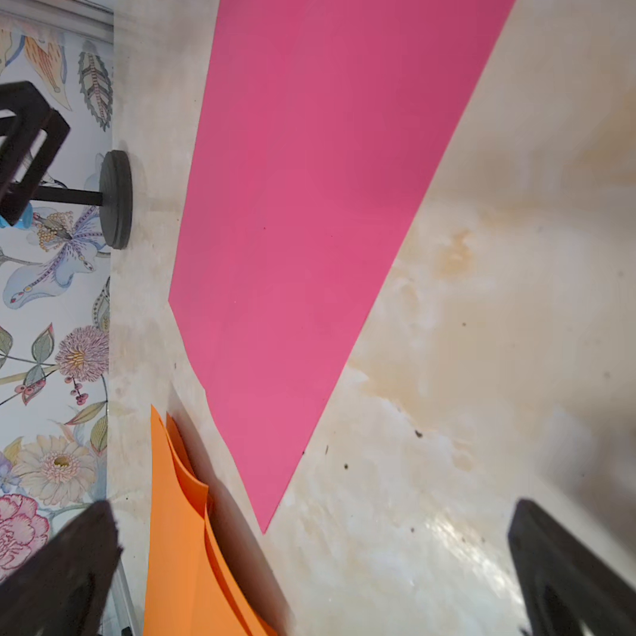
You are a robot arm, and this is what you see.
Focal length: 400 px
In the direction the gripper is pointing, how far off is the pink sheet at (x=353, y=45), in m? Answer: roughly 0.12 m
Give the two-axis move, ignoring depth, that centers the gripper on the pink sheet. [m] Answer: right: 0.01 m, then up: 0.10 m
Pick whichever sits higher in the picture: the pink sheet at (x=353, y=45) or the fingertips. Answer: the pink sheet at (x=353, y=45)
